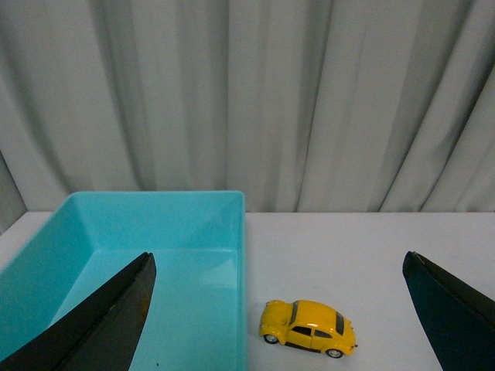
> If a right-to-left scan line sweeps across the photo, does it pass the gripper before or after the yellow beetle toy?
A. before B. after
B
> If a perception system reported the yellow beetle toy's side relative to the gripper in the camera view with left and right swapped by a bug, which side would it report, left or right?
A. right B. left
B
